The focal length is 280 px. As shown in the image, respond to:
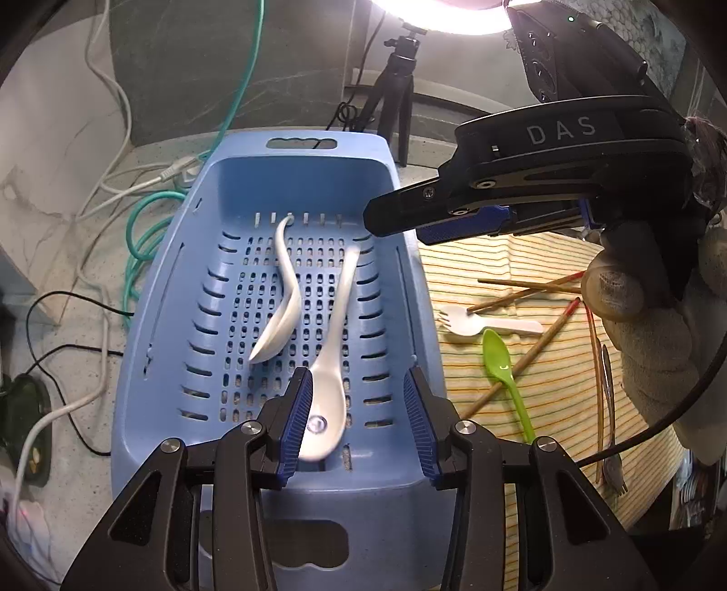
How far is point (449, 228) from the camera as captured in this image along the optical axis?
155mm

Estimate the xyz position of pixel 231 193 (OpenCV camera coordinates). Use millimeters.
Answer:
(-125, -107, 239)

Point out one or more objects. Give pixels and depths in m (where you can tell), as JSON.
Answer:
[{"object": "green spoon", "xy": [504, 368], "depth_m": 0.184}, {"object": "metal fork", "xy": [607, 373]}, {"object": "white fork", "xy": [481, 322], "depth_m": 0.208}, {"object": "blue slotted basket", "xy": [149, 318], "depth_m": 0.132}, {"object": "tripod", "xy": [400, 91], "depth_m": 0.243}, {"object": "striped cloth", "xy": [545, 409], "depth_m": 0.176}]

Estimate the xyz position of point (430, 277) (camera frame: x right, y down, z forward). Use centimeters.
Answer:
(6.0, -2.1, 22.6)

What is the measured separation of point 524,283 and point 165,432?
1.006 feet

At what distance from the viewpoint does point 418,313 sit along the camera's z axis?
15.6 centimetres

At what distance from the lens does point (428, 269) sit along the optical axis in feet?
0.75

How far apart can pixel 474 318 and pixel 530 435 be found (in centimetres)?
10.3

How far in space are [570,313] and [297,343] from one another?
0.27 meters

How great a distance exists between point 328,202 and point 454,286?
148 mm

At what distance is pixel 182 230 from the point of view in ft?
0.56

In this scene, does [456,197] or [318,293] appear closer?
[456,197]

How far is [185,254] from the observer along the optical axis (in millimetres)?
175

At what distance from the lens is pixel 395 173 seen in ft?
0.74

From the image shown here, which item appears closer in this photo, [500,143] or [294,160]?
[500,143]

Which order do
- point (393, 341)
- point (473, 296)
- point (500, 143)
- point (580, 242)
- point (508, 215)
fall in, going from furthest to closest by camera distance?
point (580, 242)
point (473, 296)
point (393, 341)
point (508, 215)
point (500, 143)

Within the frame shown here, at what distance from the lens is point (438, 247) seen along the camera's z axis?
9.74 inches

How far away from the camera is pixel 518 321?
0.702 feet
